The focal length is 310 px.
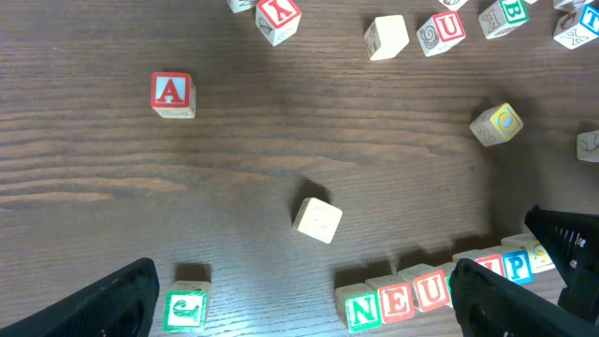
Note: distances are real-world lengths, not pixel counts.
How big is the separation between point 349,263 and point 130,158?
0.22m

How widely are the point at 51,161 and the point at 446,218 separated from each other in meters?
0.37

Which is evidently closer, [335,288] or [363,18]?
[335,288]

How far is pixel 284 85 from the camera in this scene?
0.30 meters

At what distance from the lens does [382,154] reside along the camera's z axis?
1.005 feet

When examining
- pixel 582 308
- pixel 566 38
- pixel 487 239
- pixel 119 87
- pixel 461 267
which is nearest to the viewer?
pixel 461 267

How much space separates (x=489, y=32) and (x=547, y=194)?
0.19 m

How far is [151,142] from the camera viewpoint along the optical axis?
269 millimetres

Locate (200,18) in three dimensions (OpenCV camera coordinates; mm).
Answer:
(-97, -145, 290)

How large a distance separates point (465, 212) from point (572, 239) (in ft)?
0.28

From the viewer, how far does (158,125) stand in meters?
0.27

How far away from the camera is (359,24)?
0.32 metres

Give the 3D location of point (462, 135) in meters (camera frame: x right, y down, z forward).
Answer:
(0.174, -0.037, 0.326)

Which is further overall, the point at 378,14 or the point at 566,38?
the point at 566,38

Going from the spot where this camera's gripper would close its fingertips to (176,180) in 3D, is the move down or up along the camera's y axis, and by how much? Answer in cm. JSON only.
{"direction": "up", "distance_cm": 2.4}

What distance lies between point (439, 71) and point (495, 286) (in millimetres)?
309

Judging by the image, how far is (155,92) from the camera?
9.58 inches

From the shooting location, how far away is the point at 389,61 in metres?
0.32

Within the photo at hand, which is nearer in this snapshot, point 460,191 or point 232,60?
point 232,60

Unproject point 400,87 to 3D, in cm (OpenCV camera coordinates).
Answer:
(10.4, -8.6, 31.9)

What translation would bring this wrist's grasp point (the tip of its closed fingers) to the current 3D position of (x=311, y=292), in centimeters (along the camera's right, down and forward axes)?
(1.0, 7.9, 18.3)

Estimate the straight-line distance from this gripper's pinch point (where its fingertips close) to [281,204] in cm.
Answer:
18.8

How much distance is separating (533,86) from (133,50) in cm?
43.1

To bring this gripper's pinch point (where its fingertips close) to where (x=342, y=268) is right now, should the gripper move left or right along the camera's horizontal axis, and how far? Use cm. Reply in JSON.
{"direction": "right", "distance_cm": 3.9}

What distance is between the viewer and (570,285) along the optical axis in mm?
252

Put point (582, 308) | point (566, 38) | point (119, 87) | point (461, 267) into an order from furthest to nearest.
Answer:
1. point (566, 38)
2. point (119, 87)
3. point (582, 308)
4. point (461, 267)

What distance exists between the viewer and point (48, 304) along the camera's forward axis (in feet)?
0.79
